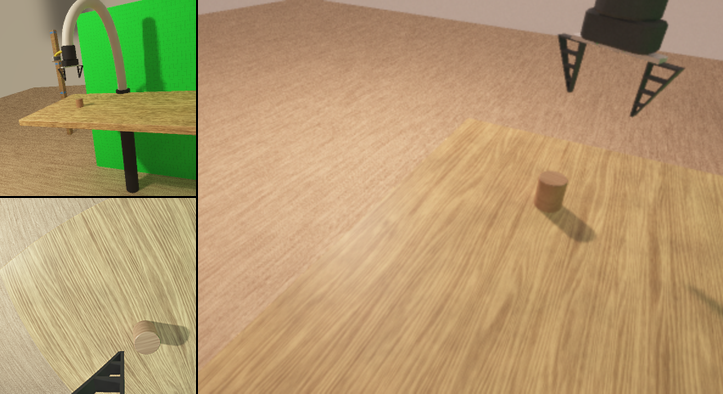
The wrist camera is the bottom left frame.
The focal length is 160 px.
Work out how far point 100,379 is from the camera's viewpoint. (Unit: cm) 7.9
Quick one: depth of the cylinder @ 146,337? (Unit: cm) 20.8
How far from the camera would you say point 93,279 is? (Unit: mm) 248
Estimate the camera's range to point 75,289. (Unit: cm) 25.7
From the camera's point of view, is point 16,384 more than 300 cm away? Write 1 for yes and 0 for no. 0
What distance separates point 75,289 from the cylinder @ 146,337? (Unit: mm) 134
